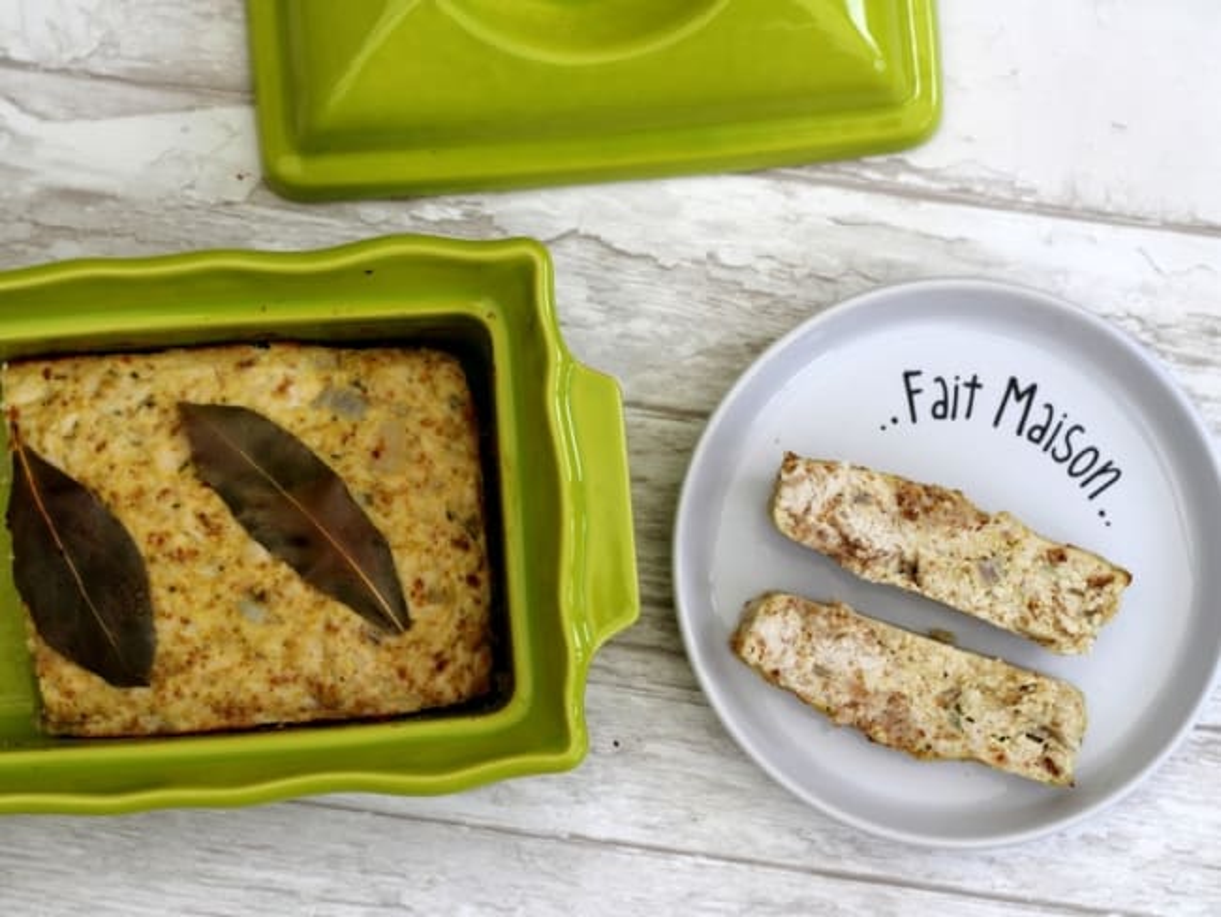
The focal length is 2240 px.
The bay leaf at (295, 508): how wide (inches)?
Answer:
Approximately 1.0 in.
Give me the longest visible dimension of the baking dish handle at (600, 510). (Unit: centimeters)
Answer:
Approximately 6.8 cm.
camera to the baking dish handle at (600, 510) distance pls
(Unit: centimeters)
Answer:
Approximately 56.2 cm.
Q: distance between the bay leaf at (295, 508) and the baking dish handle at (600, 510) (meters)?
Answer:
Approximately 0.077 m.
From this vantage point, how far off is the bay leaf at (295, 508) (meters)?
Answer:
Approximately 0.565 m.
